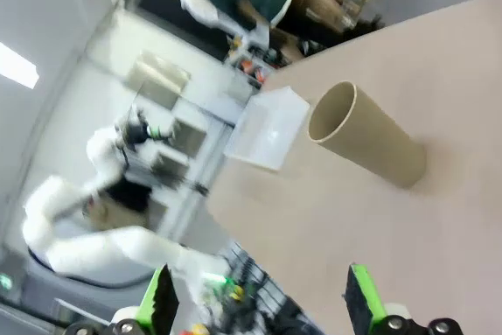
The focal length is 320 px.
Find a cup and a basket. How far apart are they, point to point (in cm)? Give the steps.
Cup: at (366, 135), depth: about 34.6 cm
Basket: at (270, 128), depth: about 80.6 cm
Gap in the image plane: about 11.9 cm
Depth gap = 80.6 - 34.6 = 46.0 cm
Straight-line distance = sqrt(gap in the image plane^2 + depth gap^2) = sqrt(11.9^2 + 46.0^2) = 47.5 cm
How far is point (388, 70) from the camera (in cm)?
55.4
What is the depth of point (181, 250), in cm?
99.4
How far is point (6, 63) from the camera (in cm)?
178.2
